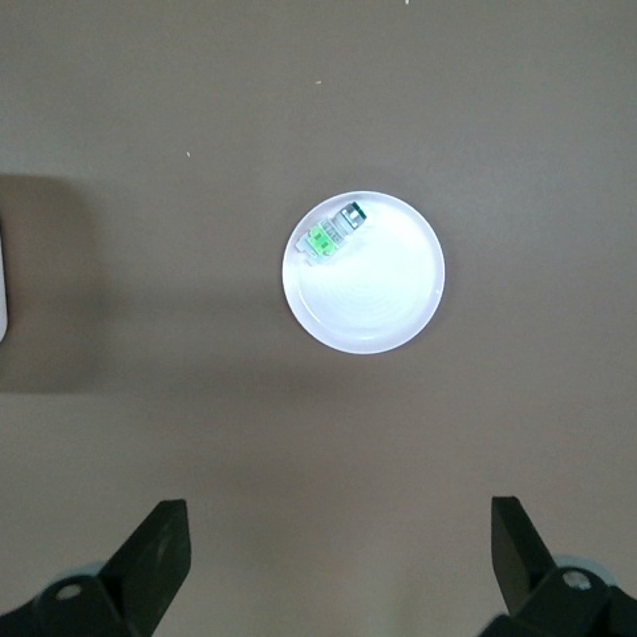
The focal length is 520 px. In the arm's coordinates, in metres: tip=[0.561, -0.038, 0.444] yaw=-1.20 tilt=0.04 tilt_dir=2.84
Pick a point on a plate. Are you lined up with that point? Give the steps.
Plate: at (364, 301)
Going straight down, the gripper lands at: (369, 317)
Offset right in the picture ~ -0.007 m
Offset up in the picture ~ 0.019 m
Picture right, in the arm's axes = (cos(yaw), sin(yaw)) = (cos(-1.20), sin(-1.20)) = (0.362, -0.932)
Picture up, in the arm's axes = (-sin(yaw), cos(yaw)) = (0.932, 0.362)
Move = offset right * picture right + offset up * picture up = -0.007 * (0.362, -0.932) + 0.019 * (0.932, 0.362) = (0.015, 0.013) m
Goal = tip + move = (0.561, -0.038) + (0.015, 0.013) = (0.576, -0.025) m
Distance to move = sqrt(0.015**2 + 0.013**2) = 0.01985 m
Lined up (within 0.02 m)? 0.01985 < 0.02, so yes
